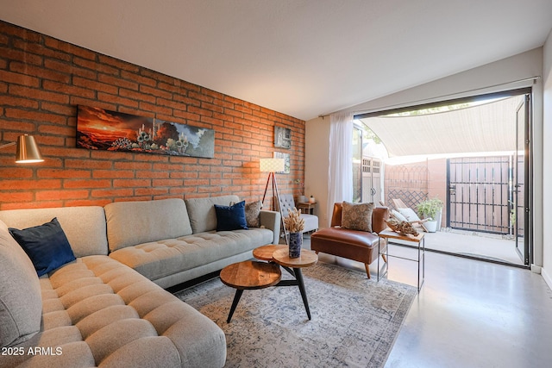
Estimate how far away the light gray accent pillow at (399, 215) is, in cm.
457.8
